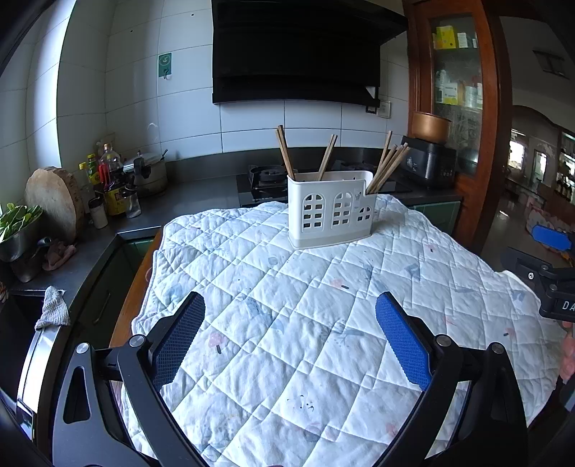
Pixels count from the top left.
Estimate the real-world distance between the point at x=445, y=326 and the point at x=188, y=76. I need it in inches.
51.1 inches.
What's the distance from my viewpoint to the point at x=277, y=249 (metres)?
0.459 metres.
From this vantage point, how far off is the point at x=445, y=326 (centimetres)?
25.9 centimetres.
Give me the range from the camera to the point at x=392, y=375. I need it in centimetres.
20.8 centimetres.
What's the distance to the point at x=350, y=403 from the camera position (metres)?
0.183 metres.
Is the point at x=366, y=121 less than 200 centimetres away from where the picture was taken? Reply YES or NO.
YES.
